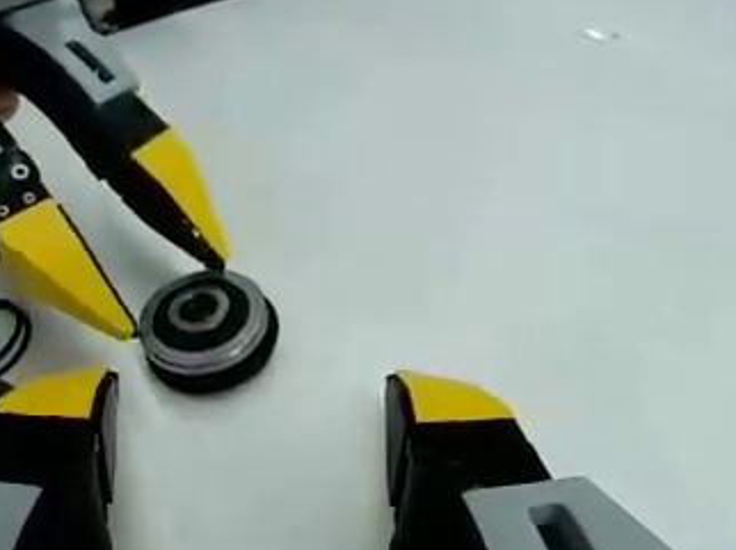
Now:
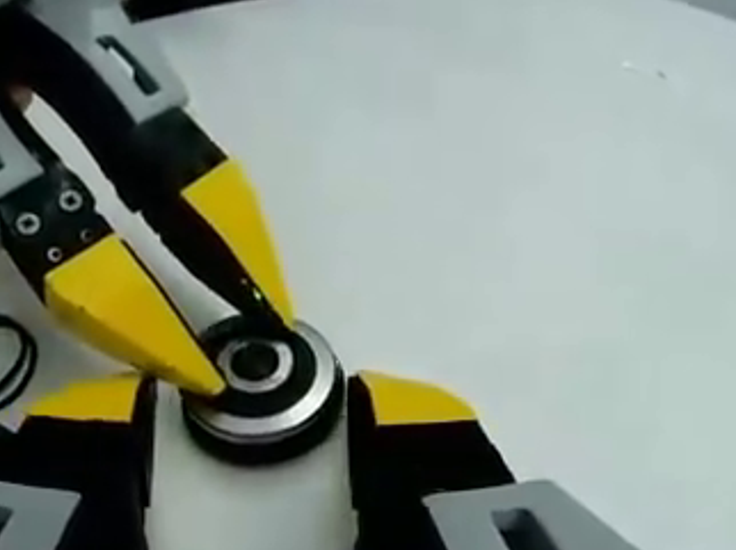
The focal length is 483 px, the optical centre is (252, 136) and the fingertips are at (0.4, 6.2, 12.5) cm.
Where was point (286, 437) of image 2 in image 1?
[228, 366]
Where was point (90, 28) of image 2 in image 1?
[59, 36]
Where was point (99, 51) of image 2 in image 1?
[67, 53]
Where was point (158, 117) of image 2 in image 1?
[114, 99]
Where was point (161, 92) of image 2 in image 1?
[116, 80]
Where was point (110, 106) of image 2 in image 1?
[76, 94]
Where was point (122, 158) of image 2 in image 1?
[88, 136]
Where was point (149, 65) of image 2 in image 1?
[106, 60]
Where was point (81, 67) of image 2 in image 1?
[52, 66]
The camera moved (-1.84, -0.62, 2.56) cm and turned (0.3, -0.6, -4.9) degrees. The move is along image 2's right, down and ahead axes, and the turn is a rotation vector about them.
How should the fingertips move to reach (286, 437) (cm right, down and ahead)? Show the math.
In image 1: (228, 366)
Lens distortion: too large to triangulate
Depth ~ 9.9 cm
Right of the camera ~ 0.8 cm
Down from the camera ~ 7.2 cm
Offset = (right, down, depth) - fingertips = (0.8, 7.2, 9.9) - (0.4, 6.2, 12.5) = (0.4, 1.0, -2.6) cm
Between the fingers? maybe
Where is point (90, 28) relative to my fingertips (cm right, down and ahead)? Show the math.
In image 1: (59, 36)
Lens distortion: too large to triangulate
Depth ~ 14.0 cm
Right of the camera ~ -5.0 cm
Down from the camera ~ -3.3 cm
Offset = (right, down, depth) - fingertips = (-5.0, -3.3, 14.0) - (0.4, 6.2, 12.5) = (-5.4, -9.5, 1.5) cm
Between the fingers? no
